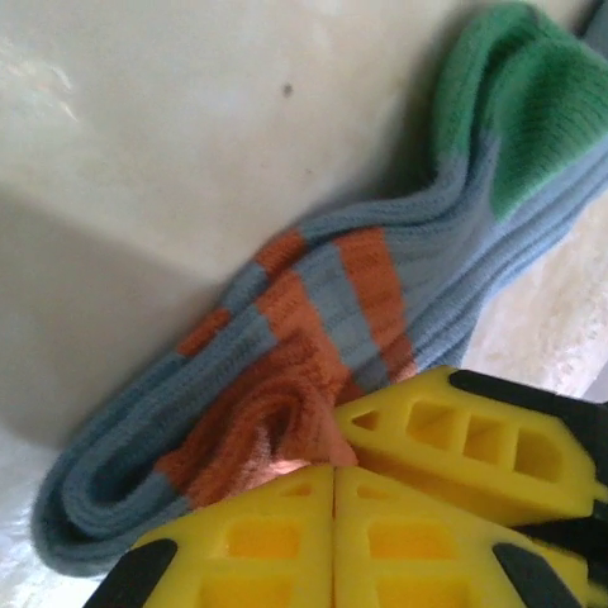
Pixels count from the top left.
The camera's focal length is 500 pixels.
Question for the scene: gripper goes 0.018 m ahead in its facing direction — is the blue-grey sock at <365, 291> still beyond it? yep
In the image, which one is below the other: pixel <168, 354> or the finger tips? the finger tips
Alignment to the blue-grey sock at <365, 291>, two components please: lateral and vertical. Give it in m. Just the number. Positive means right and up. [0.006, 0.028]
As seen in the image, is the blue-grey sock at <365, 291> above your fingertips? yep
